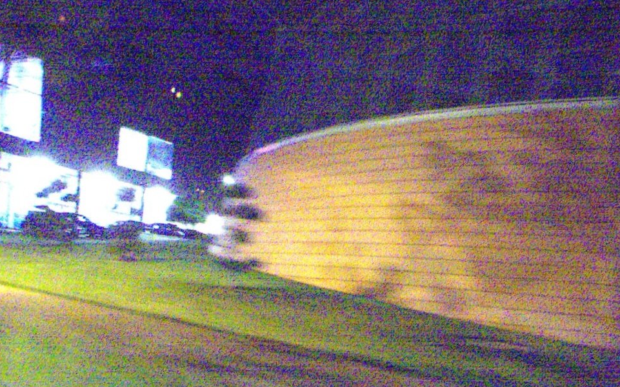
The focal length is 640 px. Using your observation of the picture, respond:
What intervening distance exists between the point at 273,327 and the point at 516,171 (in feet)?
20.8

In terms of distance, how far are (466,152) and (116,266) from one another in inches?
378

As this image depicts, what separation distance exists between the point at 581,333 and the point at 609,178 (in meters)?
3.11

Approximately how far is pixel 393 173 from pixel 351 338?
6212 mm

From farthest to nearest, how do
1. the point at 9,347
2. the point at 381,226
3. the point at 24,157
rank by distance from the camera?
the point at 24,157 > the point at 381,226 > the point at 9,347

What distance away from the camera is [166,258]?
19594 mm

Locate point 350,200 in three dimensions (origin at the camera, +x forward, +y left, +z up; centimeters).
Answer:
(1634, -105, -18)

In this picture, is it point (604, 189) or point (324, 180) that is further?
point (324, 180)

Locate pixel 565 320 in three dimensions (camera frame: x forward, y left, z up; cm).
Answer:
(1175, -494, -234)

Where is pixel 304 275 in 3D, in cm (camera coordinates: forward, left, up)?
(1652, 12, -204)

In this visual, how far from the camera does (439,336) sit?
418 inches

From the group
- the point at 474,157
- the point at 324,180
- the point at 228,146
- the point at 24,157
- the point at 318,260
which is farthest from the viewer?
the point at 228,146

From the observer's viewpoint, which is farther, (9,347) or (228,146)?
(228,146)

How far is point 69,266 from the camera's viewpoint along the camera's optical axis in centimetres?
1718

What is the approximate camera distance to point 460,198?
1406 cm

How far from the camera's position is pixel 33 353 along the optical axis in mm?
5894

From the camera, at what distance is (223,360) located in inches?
310

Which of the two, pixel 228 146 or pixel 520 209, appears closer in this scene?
pixel 520 209

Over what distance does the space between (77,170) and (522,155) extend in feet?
119

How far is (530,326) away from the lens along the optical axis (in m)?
12.1

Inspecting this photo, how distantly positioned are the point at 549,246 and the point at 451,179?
282 cm

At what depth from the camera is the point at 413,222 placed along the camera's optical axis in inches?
575

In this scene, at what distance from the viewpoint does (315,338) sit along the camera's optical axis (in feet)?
33.8
